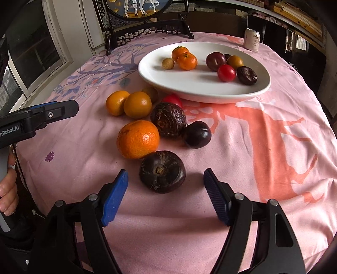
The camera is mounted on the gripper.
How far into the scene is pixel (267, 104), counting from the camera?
Approx. 15.8 cm.
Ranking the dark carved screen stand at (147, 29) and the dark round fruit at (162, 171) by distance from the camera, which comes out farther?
The dark carved screen stand.
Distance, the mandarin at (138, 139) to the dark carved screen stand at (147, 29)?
Approx. 58.9 cm.
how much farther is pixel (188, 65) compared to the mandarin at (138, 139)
Approx. 9.9 cm.
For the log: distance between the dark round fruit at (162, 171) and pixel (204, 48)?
Approx. 32.0 cm.
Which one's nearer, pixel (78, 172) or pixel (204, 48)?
Pixel (78, 172).
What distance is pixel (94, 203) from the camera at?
Approx. 6.5 cm.
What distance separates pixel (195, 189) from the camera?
Approx. 11.3 cm.
